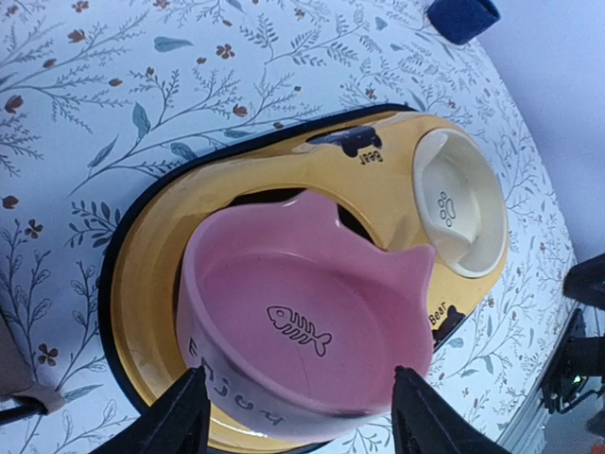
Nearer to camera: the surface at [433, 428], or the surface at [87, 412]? surface at [433, 428]
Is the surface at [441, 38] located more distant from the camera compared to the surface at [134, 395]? Yes
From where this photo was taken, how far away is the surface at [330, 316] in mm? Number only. 167
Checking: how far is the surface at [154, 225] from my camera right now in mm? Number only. 148
